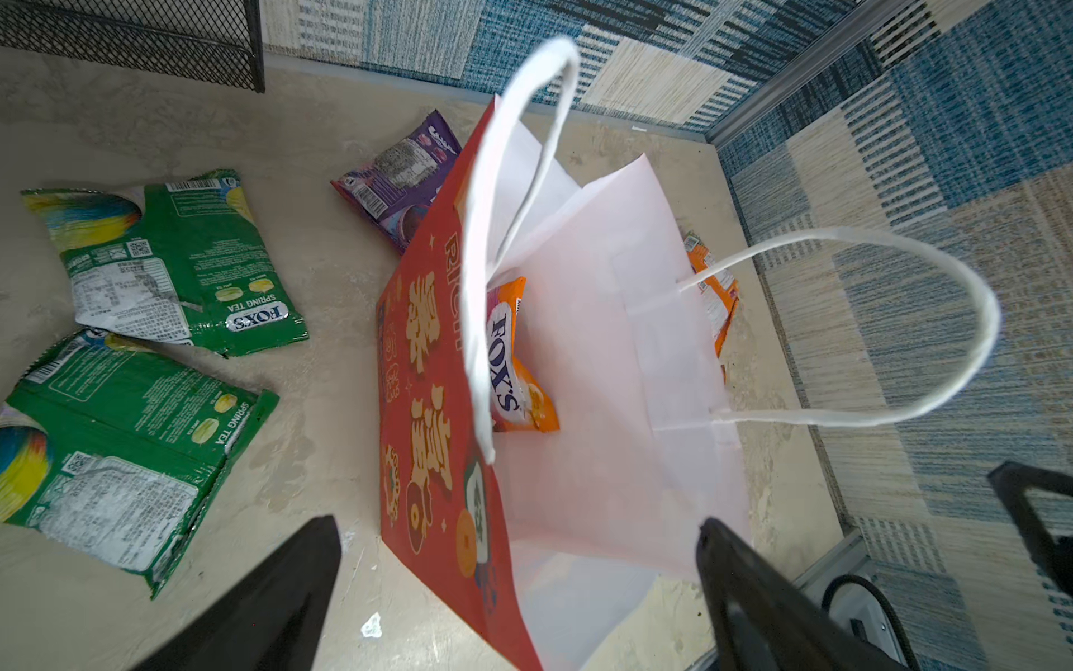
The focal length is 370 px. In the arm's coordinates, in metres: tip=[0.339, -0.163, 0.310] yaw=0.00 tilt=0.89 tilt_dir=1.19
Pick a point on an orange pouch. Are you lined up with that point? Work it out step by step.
Orange pouch: at (523, 411)
Spot straight below the gripper: (393, 495)
Offset right in the image ≈ 0.086 m
Offset up in the image ≈ 0.055 m
Image right, in the arm's axes = (cos(yaw), sin(yaw)) = (cos(0.00), sin(0.00)) = (1.000, 0.000)
Image up, in the arm's axes = (-sin(yaw), cos(yaw)) = (0.000, 1.000)
Move = offset right · image right + offset up · image up = 0.086 · (1.000, 0.000) + 0.055 · (0.000, 1.000) = (0.086, 0.055) m
New position = tip + move = (0.339, -0.163) + (0.086, 0.055) = (0.425, -0.108) m
Length of the move = √(0.086² + 0.055²) = 0.102 m
Lined up (within 0.02 m)? 0.102 ≥ 0.02, so no
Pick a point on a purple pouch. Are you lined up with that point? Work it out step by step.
Purple pouch: at (393, 187)
Spot straight below the gripper: (393, 495)
Offset right in the image ≈ -0.021 m
Offset up in the image ≈ 0.280 m
Image right, in the arm's axes = (cos(yaw), sin(yaw)) = (cos(0.00), sin(0.00)) = (1.000, 0.000)
Image up, in the arm's axes = (-sin(yaw), cos(yaw)) = (0.000, 1.000)
Move = offset right · image right + offset up · image up = -0.021 · (1.000, 0.000) + 0.280 · (0.000, 1.000) = (-0.021, 0.280) m
New position = tip + move = (0.339, -0.163) + (-0.021, 0.280) = (0.318, 0.117) m
Length of the move = √((-0.021)² + 0.280²) = 0.281 m
Lined up (within 0.02 m)? 0.281 ≥ 0.02, so no
